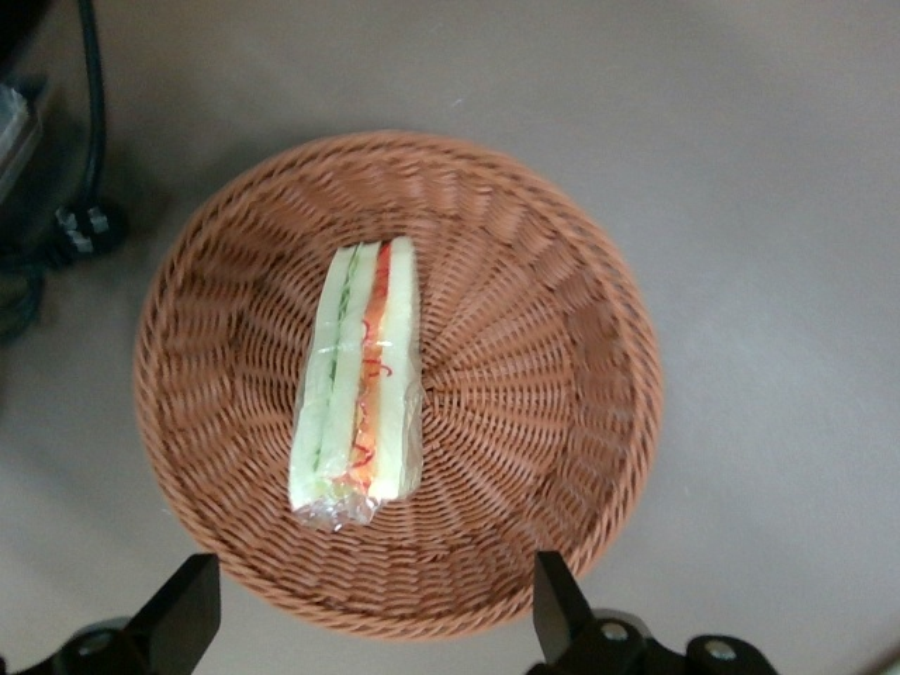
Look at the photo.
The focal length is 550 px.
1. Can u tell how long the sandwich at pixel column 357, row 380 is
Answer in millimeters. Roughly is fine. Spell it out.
one hundred forty-nine millimetres
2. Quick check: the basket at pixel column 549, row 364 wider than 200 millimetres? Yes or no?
yes
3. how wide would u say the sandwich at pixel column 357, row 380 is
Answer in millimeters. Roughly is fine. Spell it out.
sixty-two millimetres
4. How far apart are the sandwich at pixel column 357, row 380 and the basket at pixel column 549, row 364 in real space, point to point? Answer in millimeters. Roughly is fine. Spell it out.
one hundred sixteen millimetres
